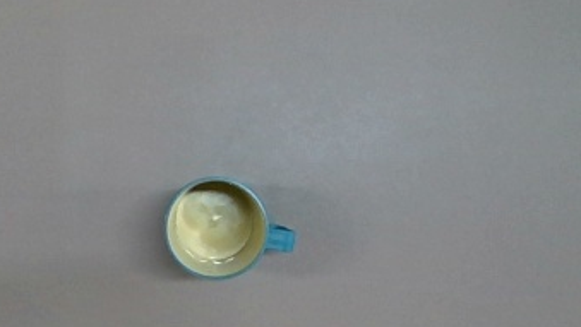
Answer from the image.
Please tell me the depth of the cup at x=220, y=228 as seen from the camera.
61.8cm.
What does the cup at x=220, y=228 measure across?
9.9cm.
